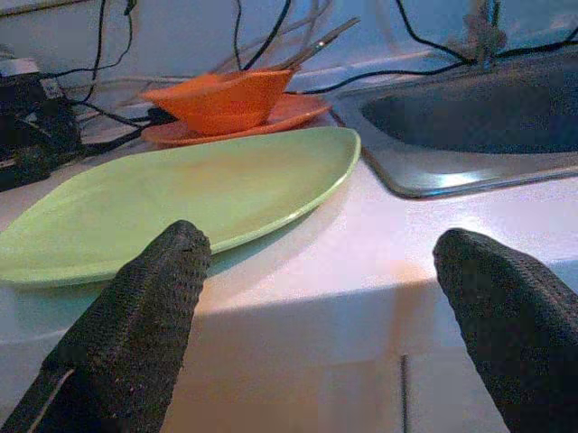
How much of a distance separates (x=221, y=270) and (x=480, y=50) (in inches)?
22.27

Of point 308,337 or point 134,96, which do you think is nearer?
point 308,337

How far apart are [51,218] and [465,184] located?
26.3 centimetres

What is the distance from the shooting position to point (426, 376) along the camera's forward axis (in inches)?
6.78

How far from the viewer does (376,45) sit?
585 mm

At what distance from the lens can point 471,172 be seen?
0.21 meters

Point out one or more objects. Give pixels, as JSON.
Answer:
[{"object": "green plate", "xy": [181, 194]}]

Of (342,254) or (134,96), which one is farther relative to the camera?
(134,96)

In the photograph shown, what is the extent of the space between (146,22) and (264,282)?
557mm

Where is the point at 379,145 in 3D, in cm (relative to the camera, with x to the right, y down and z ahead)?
(7.0, -5.7, 29.0)

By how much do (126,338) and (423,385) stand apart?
16.1 centimetres

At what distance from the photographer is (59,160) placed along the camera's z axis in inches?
17.33

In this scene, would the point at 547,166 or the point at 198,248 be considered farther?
the point at 547,166

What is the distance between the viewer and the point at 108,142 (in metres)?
0.48

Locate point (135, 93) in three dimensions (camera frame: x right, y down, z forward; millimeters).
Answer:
(-261, -205, 597)

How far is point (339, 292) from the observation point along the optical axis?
0.467ft

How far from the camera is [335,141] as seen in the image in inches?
10.69

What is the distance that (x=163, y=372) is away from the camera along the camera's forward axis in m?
0.07
